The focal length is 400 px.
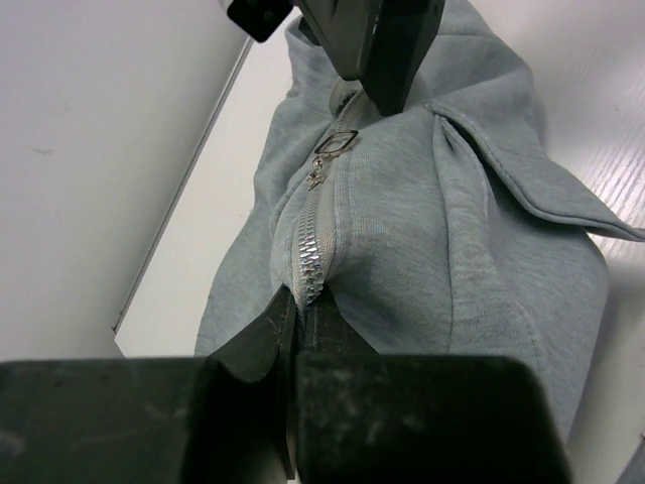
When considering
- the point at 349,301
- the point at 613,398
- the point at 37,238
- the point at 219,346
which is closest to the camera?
the point at 349,301

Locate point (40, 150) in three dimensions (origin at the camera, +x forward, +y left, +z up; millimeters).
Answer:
(624, 456, 147)

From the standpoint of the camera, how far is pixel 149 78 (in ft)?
2.264

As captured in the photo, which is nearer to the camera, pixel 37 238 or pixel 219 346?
pixel 219 346

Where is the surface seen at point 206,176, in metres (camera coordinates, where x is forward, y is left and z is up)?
(0.715, 0.218, 0.119)

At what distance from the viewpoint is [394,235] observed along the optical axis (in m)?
0.147

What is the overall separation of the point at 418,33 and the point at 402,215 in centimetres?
11.8

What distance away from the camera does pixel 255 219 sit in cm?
59.4

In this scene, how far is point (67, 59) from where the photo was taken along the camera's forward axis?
59.9cm

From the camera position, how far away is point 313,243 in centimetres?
12.8

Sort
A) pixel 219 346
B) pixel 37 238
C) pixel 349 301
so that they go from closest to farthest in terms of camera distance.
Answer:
1. pixel 349 301
2. pixel 219 346
3. pixel 37 238

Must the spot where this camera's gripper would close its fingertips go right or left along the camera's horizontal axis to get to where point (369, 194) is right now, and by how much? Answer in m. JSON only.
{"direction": "right", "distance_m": 0.024}

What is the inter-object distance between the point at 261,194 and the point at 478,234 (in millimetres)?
452

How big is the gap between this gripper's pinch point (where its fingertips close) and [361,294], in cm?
2.0

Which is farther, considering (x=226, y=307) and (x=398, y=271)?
(x=226, y=307)

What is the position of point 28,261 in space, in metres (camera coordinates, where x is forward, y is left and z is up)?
(0.679, 0.517, -0.033)

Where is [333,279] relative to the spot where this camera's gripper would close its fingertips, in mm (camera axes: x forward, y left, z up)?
(-13, -9, 6)

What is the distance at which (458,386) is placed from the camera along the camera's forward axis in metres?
0.033

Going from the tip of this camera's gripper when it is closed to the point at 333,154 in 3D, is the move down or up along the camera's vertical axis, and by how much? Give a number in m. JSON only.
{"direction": "up", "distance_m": 0.057}

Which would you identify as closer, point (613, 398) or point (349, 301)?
point (349, 301)

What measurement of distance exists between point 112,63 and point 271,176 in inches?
13.63

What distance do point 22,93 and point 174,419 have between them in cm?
73.5

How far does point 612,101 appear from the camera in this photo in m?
0.338

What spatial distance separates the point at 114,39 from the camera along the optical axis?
0.628 meters

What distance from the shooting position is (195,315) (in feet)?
2.113

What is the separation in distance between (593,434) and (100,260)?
80.6 centimetres

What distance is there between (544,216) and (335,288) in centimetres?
14.1
